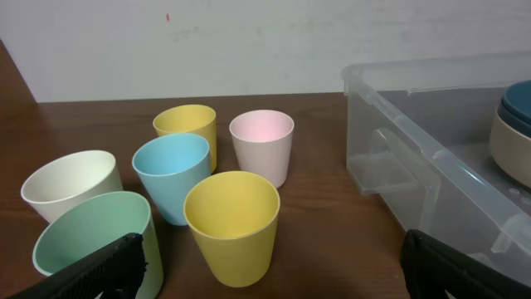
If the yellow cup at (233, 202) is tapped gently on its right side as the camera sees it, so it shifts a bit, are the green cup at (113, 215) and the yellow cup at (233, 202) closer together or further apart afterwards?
closer together
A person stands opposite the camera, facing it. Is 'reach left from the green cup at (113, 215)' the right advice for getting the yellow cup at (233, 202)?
yes
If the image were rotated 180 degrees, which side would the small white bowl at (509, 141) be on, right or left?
left
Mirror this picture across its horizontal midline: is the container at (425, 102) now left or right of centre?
right
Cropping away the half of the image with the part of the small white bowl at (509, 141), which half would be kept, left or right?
left
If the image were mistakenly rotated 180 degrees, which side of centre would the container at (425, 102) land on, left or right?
left
